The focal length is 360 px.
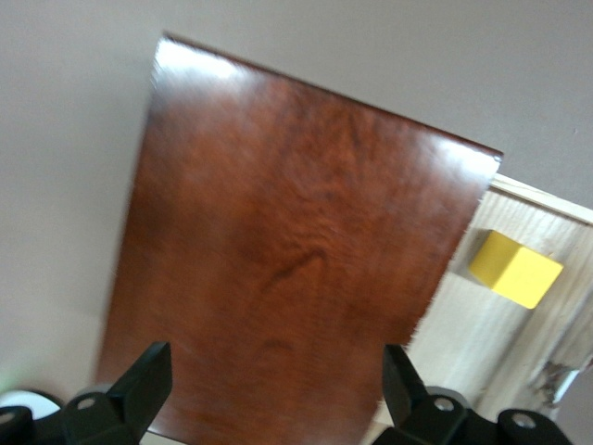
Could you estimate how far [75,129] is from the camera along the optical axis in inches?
19.20

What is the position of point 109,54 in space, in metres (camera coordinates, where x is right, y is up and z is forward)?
(-0.245, 0.223, 0.460)

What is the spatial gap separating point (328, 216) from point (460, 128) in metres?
0.279

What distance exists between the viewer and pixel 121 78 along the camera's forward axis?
1.532ft

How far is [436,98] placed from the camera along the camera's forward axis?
0.447 m

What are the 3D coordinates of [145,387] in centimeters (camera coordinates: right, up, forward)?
(-5.4, -5.7, 12.6)

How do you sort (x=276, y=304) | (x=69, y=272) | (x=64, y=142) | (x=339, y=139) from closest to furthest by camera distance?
(x=339, y=139) → (x=276, y=304) → (x=64, y=142) → (x=69, y=272)

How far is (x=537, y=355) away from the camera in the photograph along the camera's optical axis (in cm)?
36.9

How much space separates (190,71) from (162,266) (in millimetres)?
154

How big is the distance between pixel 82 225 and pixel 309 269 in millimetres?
402

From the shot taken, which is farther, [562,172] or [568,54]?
[562,172]

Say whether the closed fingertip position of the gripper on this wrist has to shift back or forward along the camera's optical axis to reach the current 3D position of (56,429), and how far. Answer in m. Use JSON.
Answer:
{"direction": "back", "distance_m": 0.065}

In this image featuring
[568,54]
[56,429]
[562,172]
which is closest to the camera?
[56,429]

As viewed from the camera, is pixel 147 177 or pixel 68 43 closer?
pixel 147 177

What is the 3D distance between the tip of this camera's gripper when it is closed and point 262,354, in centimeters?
15.8

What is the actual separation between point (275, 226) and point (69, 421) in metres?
0.198

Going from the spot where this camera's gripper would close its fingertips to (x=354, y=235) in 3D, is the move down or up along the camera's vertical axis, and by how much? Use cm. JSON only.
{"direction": "up", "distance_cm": 5.5}

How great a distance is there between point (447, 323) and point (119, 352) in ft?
1.099

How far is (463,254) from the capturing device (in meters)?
0.375

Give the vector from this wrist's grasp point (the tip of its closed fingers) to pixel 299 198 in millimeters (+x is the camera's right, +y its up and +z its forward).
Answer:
(11, 83, 112)

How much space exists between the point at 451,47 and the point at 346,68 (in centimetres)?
12.9

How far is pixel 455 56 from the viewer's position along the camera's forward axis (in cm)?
43.4

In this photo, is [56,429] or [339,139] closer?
[56,429]

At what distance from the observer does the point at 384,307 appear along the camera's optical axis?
0.294 metres

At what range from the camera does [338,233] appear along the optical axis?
0.922 feet

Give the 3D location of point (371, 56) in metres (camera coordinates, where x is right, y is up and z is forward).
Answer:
(0.088, 0.210, 0.440)

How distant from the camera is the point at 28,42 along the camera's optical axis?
46.3cm
